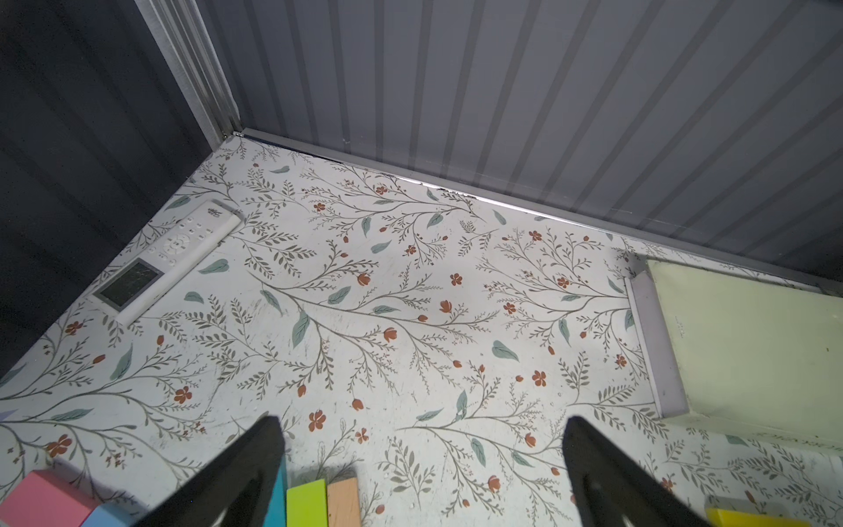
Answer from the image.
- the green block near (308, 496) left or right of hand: Left
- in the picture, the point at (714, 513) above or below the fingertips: Below
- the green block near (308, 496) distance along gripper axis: 7 centimeters
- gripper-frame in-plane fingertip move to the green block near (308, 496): Left 9 centimeters and down 18 centimeters
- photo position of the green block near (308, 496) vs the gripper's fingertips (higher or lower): Lower
